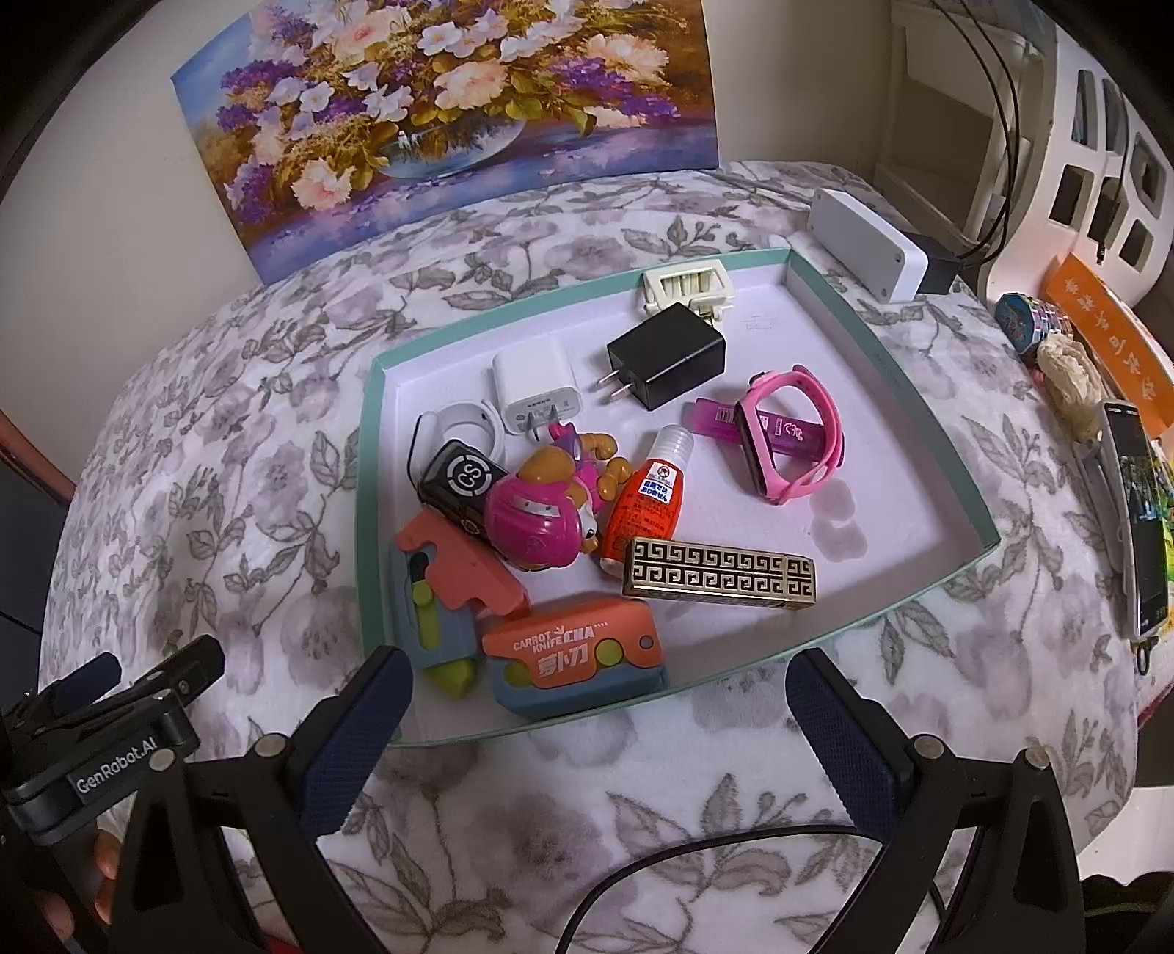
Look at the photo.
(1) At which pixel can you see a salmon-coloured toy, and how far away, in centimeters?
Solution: x=456, y=566, 18.9 cm
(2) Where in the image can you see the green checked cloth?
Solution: This image doesn't seem to have a green checked cloth in it.
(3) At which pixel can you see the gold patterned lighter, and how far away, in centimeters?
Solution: x=720, y=580, 16.4 cm
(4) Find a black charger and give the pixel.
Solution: x=668, y=364
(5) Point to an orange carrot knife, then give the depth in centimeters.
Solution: x=580, y=650, 16.5 cm
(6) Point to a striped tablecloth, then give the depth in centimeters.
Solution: The camera can't see the striped tablecloth from here.
